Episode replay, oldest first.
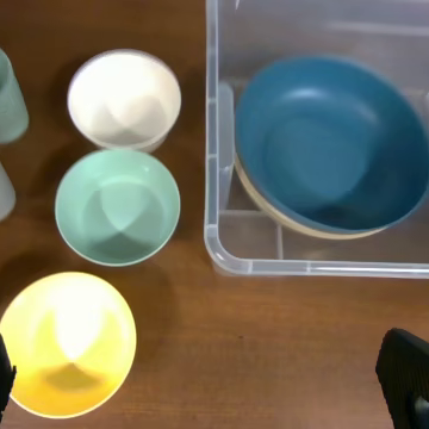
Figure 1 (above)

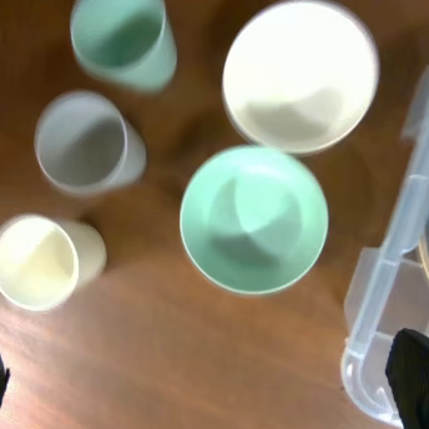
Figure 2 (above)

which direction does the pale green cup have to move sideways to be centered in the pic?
right

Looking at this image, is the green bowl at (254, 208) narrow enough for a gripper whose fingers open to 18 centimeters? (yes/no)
yes

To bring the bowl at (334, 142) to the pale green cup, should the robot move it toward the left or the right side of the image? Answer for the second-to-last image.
left

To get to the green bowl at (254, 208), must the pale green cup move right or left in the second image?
right

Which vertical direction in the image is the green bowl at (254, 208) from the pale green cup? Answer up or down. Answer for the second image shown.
down

